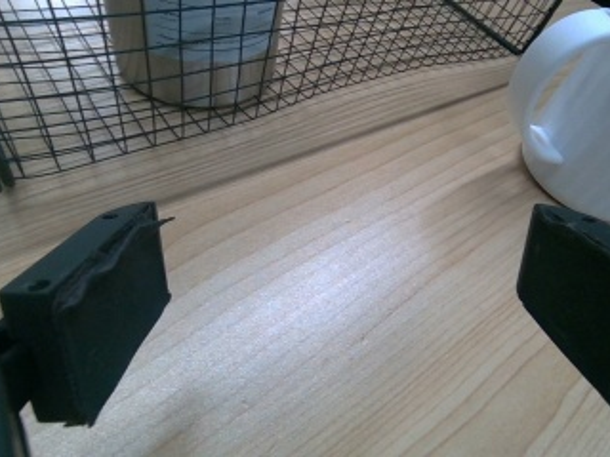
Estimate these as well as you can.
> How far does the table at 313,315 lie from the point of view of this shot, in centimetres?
16.2 centimetres
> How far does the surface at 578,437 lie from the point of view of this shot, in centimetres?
15.0 centimetres
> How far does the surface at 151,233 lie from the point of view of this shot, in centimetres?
8.9 centimetres
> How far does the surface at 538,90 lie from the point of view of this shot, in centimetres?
18.0 centimetres
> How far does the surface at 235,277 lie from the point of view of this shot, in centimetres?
16.6 centimetres
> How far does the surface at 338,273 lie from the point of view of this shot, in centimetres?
17.5 centimetres
